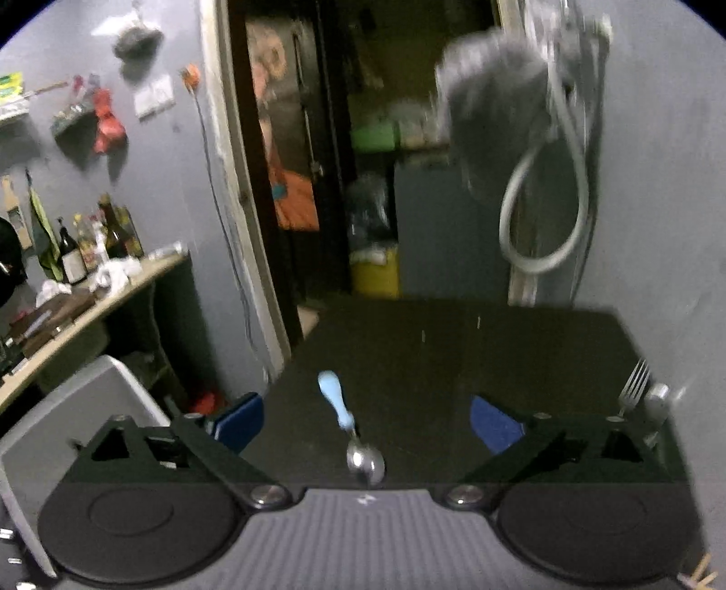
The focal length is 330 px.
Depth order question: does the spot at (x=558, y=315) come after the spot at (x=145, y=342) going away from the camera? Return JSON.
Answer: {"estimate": false}
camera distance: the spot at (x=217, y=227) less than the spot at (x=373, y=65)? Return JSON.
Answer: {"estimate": true}
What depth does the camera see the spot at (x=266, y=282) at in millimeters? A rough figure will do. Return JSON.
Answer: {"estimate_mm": 978}
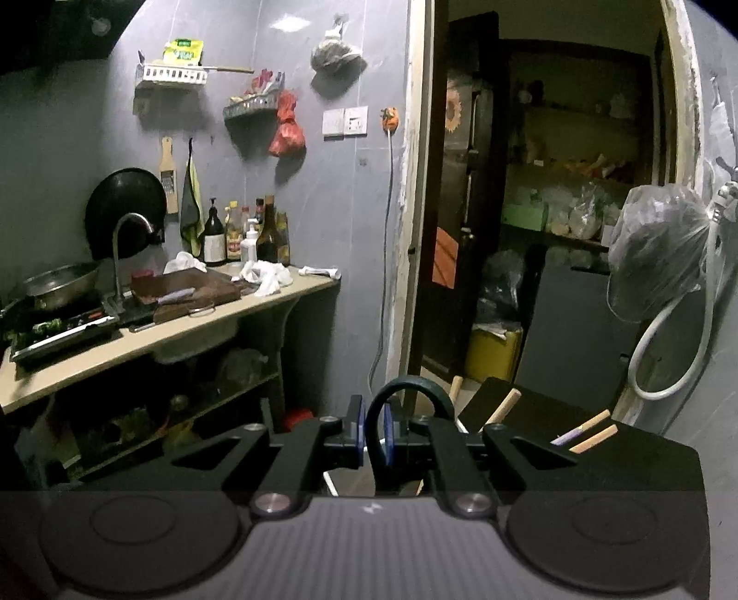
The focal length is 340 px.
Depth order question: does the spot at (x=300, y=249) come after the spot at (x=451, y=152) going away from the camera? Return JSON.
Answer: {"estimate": false}
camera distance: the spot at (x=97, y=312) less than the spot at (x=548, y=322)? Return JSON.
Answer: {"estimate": true}
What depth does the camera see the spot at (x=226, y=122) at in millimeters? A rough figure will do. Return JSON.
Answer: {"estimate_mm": 1127}
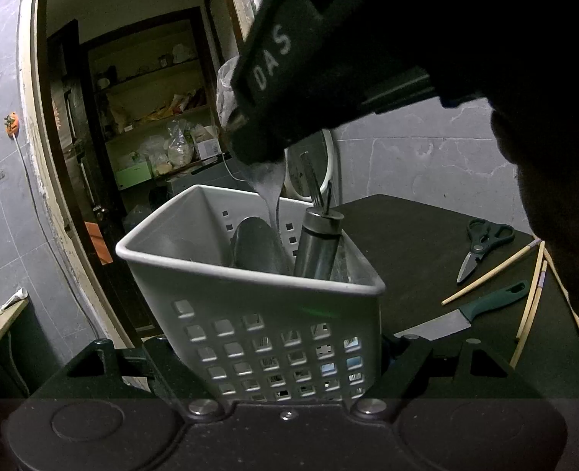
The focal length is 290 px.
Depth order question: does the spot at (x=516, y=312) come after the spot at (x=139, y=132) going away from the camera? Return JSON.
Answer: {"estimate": false}
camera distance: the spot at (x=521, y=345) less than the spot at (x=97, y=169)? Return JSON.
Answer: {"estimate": true}
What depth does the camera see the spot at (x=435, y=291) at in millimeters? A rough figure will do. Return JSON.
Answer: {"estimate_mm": 291}
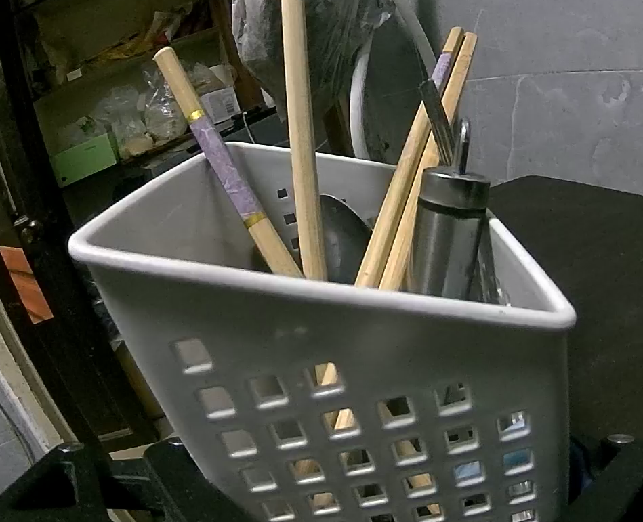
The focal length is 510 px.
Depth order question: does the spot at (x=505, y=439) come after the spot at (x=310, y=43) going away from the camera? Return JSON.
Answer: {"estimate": false}
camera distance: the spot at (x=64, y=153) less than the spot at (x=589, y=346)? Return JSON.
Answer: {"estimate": false}
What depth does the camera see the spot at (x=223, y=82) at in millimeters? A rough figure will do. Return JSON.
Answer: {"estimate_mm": 1953}
